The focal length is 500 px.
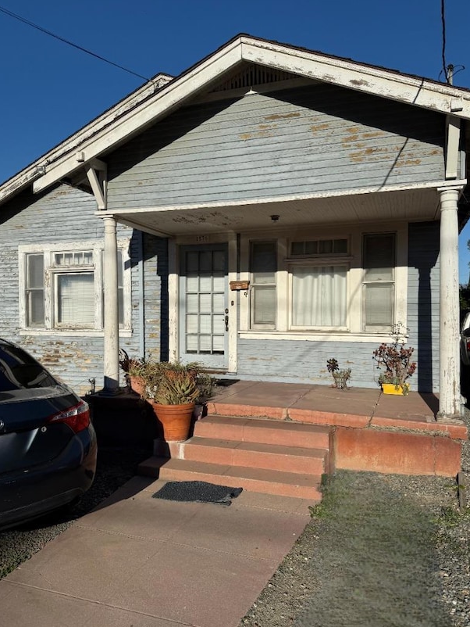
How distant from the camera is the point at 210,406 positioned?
6038 mm

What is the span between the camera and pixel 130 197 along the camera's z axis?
6.71m

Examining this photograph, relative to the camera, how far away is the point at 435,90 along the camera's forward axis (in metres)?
5.01

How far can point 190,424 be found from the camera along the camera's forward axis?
5.59 metres

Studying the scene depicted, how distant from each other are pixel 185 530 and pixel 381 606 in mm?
1612

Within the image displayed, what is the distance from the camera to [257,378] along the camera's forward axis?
311 inches

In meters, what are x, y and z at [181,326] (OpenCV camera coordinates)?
(-0.90, 0.22, 8.49)

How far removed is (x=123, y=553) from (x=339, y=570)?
1508 mm

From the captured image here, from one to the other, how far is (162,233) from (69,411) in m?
5.05

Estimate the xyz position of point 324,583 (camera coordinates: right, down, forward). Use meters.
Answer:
(0.57, 1.71, 3.17)

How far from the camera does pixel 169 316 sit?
27.9ft

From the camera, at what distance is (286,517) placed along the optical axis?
4161 millimetres

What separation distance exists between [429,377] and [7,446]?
18.6ft

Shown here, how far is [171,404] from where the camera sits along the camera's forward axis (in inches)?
213

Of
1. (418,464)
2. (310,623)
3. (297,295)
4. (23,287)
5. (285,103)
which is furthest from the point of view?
(23,287)

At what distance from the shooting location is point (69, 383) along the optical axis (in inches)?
363

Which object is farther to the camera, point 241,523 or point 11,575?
point 241,523

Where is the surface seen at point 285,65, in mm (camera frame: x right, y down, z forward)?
(552, -2715, 5553)

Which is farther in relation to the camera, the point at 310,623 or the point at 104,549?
the point at 104,549

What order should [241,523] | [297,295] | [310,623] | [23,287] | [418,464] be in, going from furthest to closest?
[23,287] → [297,295] → [418,464] → [241,523] → [310,623]

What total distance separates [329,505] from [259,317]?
4068 mm

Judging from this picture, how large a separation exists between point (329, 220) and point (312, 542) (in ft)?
15.9

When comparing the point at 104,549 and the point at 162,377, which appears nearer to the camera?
the point at 104,549
